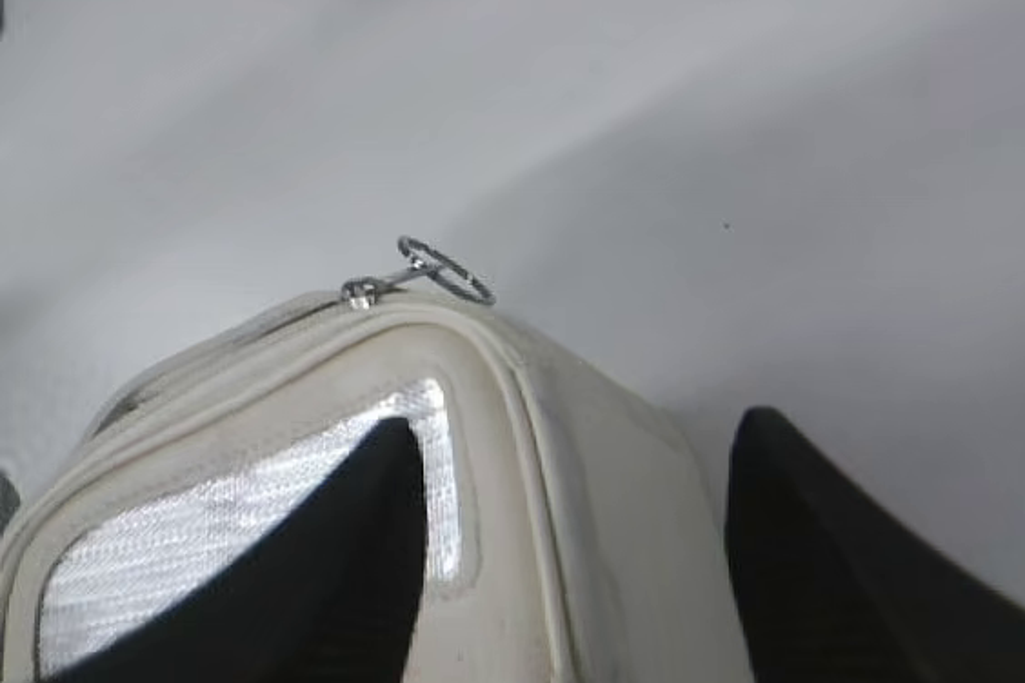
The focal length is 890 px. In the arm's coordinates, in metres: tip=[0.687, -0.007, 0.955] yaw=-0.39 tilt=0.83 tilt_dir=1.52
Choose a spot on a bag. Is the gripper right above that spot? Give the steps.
Bag: pixel (200, 445)
Going straight down, the gripper lands at: (750, 551)
Gap right in the picture ≈ -0.101 m
Gap up in the picture ≈ 0.020 m
Picture right, in the arm's axes = (cos(yaw), sin(yaw)) = (cos(-0.39), sin(-0.39)) = (0.925, -0.380)
Picture up, in the arm's axes = (-sin(yaw), cos(yaw)) = (0.380, 0.925)
Move = gap right × picture right + gap up × picture up = -0.101 × (0.925, -0.380) + 0.020 × (0.380, 0.925) = (-0.086, 0.057) m
Goal = tip + move = (0.687, -0.007) + (-0.086, 0.057) = (0.601, 0.050) m
Length of the move = √((-0.086)² + 0.057²) = 0.103 m
Lined up (within 0.02 m)? 0.103 ≥ 0.02, so no
